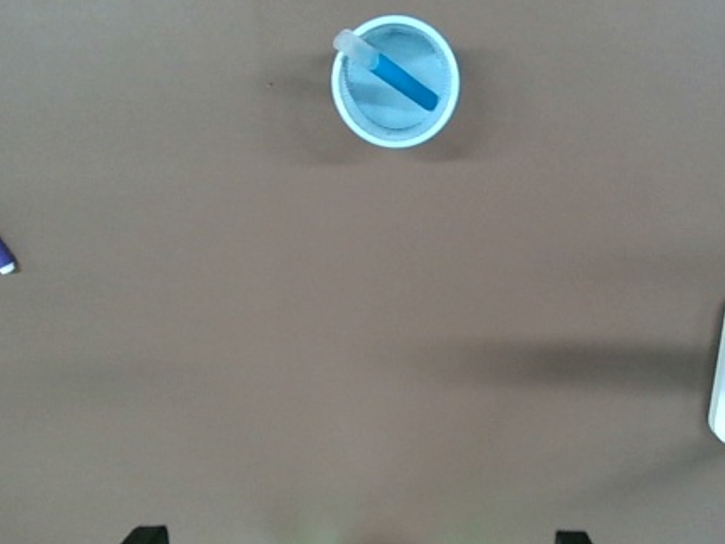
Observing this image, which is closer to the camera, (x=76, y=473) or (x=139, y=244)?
(x=139, y=244)

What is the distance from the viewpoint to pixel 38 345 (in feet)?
2.138

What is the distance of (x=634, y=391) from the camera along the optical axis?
627 millimetres

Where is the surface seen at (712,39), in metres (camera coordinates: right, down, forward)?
(0.293, -0.194, 0.534)

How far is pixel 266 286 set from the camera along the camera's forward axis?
62.0 centimetres

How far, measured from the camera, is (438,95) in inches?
21.78

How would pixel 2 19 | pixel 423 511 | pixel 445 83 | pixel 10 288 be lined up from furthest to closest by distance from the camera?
pixel 423 511 > pixel 10 288 > pixel 2 19 > pixel 445 83

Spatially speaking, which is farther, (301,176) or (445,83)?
(301,176)

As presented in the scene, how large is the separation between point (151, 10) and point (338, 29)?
6.06 inches

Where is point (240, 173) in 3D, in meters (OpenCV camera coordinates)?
(-0.106, -0.086, 0.592)

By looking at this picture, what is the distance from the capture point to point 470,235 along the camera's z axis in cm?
59.4

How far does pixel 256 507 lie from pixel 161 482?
0.102m

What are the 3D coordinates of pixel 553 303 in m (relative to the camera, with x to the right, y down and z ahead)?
(0.181, 0.030, 0.607)

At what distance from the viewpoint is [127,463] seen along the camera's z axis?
683mm

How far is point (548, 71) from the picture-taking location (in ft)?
1.805

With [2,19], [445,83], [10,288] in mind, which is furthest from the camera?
[10,288]

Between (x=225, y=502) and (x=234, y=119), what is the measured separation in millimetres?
393

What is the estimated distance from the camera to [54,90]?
1.910 feet

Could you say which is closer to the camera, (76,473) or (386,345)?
(386,345)

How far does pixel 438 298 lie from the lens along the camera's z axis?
612 millimetres

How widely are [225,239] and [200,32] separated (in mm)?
175

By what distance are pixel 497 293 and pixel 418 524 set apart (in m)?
0.271

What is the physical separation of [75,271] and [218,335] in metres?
0.143
